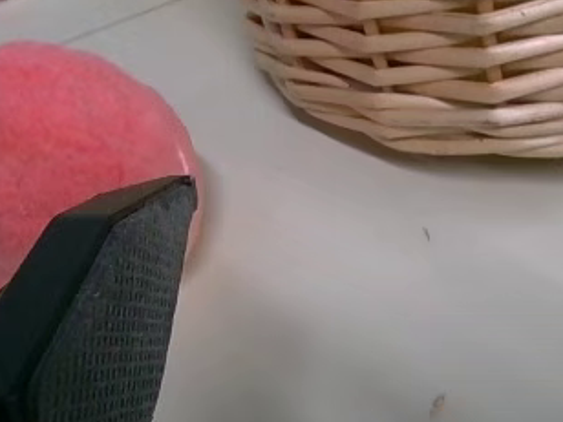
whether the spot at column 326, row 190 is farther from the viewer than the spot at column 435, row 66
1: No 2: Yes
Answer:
2
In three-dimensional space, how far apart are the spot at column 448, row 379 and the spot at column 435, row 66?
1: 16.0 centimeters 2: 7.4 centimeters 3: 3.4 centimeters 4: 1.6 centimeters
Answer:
2
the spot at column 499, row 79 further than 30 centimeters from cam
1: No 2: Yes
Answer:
1
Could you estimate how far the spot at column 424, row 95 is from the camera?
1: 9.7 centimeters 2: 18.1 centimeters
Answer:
2
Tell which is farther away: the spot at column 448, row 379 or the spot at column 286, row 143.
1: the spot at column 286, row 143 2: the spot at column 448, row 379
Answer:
1
